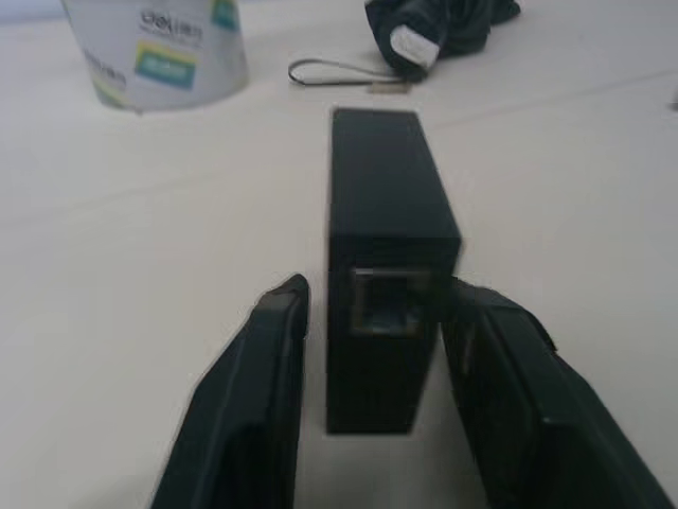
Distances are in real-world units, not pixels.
Q: how far away is pixel (469, 368) from pixel (381, 244)
Say it as you would aloud.
A: three centimetres
Q: If I'm looking through this camera, how far away is the small black box? Say it as you would aloud. Don't guess: give "skip" if it isn't shown.
A: eight centimetres
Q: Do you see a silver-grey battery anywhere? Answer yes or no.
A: no
Q: Looking at this photo, what's the depth of pixel (443, 218)? Say it as you would aloud.
A: seven centimetres
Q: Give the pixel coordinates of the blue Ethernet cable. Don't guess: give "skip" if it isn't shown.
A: skip
